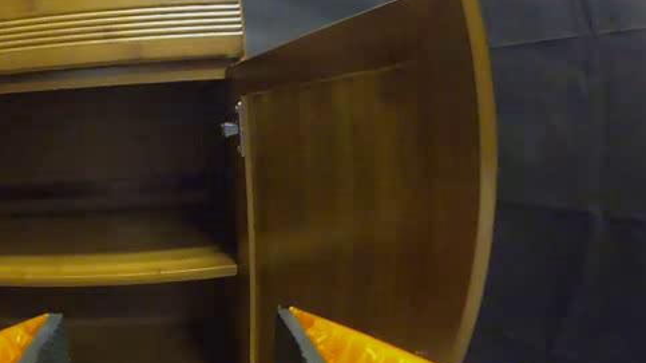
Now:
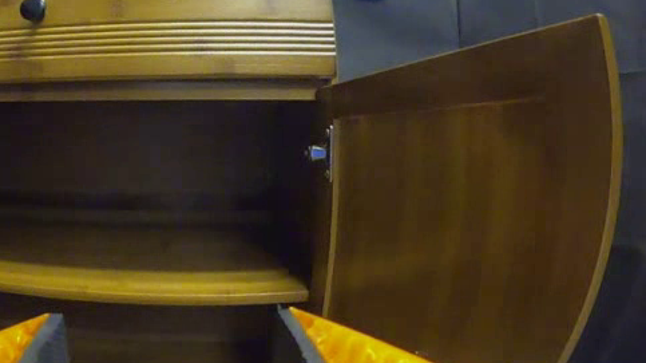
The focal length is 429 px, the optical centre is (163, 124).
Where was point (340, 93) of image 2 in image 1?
[244, 70]
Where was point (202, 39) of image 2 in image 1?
[112, 27]
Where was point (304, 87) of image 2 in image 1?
[214, 67]
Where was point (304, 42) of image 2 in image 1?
[210, 23]
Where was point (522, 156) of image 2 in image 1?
[399, 121]
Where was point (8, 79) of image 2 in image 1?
out of view
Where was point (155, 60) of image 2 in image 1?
[67, 51]
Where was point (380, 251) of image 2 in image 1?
[290, 221]
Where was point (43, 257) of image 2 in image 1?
out of view
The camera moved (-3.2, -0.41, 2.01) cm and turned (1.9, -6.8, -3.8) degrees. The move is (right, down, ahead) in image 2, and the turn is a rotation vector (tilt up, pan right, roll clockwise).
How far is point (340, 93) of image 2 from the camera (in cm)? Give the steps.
Same point in image 1: (244, 70)
Lens distortion: too large to triangulate
Estimated depth ≈ 34.4 cm
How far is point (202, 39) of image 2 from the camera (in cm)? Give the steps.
Same point in image 1: (112, 27)
Lens distortion: too large to triangulate
Estimated depth ≈ 38.4 cm
